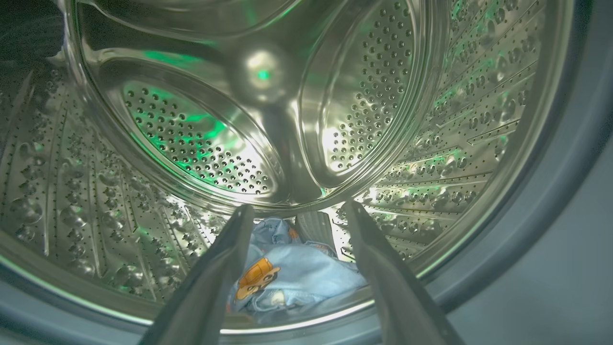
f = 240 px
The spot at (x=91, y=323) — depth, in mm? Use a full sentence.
Measured from the camera, the spot at (x=91, y=323) is 156 mm away.
